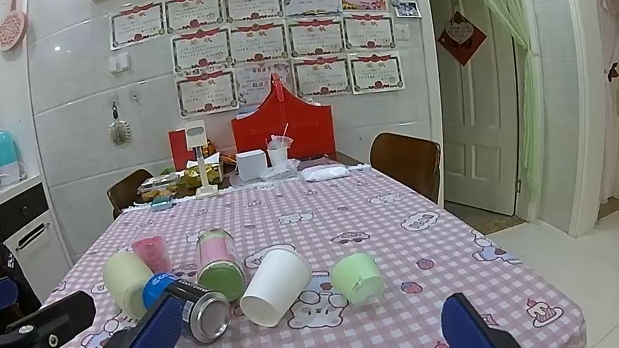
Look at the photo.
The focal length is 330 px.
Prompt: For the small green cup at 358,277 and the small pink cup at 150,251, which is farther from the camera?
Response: the small pink cup

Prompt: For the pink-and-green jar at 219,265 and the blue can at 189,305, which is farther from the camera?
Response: the pink-and-green jar

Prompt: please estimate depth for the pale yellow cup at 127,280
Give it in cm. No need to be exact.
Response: ~40 cm

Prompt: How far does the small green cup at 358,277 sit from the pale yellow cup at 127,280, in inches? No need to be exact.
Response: ~12 in

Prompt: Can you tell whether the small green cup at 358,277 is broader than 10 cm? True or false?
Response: false

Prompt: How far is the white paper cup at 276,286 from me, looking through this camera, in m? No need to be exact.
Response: ~0.39 m

